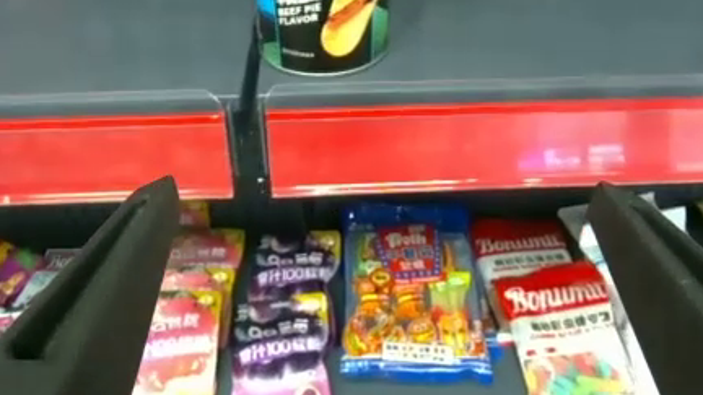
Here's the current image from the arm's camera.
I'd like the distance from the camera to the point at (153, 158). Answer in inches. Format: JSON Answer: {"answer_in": 9.6}
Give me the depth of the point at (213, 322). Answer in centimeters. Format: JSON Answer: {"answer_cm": 58.2}
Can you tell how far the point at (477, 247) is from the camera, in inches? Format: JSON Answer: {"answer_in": 27.0}
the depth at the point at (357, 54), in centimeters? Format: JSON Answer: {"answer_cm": 24.9}
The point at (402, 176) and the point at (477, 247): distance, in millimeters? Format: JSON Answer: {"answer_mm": 464}
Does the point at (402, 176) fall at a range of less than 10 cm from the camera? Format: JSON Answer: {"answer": false}
